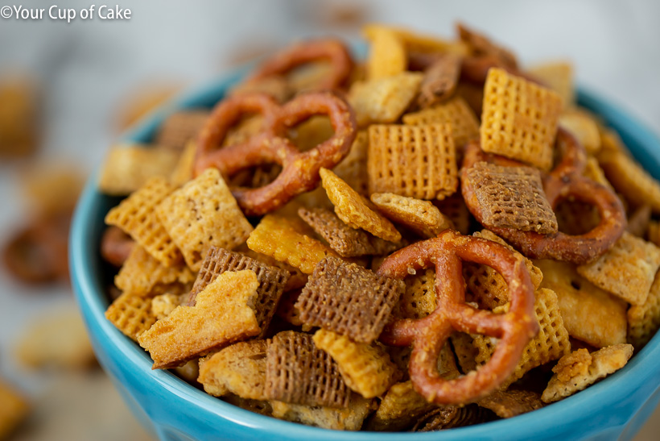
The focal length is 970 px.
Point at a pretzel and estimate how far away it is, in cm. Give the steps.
Location: (461, 315)
Edges: (458, 233), (464, 402)
Size in pixels = sqrt((464 - 458)^2 + (402 - 233)^2) = 169 px
Actual size: about 4.2 cm
Distance = focal length * actual size / size in pixels = 970 * 4.2 / 169 = 24.1 cm
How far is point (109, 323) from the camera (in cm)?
27.4
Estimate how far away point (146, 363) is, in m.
0.26
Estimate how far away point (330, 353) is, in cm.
24.2
